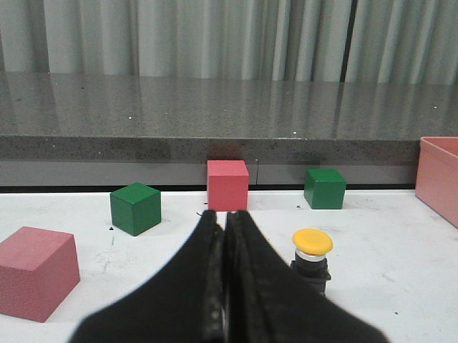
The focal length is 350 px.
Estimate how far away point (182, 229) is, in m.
0.484
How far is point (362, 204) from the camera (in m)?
0.568
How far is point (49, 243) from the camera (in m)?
0.346
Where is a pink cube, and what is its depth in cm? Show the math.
Pixel: (35, 271)
Edge pixels: (40, 229), (40, 321)
Apparent size = 321 - 229 = 92 px
Real size ≈ 8.9 cm
Depth = focal length * real size / apparent size = 350 * 8.9 / 92 = 33.9 cm
